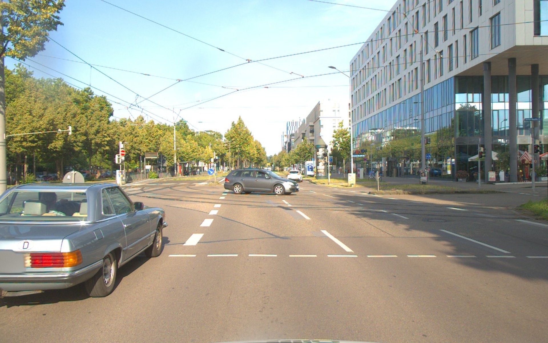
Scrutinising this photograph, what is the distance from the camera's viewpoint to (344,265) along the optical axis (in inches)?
287

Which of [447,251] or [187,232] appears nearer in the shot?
[447,251]

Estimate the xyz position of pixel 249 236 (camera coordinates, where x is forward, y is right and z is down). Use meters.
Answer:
(10.33, -0.66, 1.44)

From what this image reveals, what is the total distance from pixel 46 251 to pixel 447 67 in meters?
52.1

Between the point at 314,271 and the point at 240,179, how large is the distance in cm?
2055

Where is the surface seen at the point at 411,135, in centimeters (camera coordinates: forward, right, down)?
(6357, 1834, -434)

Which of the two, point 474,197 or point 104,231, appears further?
point 474,197

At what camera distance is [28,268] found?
4.32 m

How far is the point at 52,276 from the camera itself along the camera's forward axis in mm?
4287

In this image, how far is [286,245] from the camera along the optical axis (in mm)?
9122

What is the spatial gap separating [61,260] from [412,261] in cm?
538

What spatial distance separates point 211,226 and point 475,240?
6239mm

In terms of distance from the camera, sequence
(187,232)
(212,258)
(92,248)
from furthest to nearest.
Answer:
(187,232)
(212,258)
(92,248)

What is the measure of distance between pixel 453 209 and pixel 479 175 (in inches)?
1190

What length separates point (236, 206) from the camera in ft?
60.2

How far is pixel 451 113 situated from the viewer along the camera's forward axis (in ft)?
164

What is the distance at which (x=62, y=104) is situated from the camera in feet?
211

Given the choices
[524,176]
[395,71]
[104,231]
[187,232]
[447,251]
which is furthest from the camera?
[395,71]

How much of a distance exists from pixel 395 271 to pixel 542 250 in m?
3.71

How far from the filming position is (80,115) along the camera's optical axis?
2878 inches

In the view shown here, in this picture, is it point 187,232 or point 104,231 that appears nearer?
point 104,231

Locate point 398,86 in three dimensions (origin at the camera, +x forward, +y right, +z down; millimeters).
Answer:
(70307, 18336, -11916)

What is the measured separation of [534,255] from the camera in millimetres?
8247
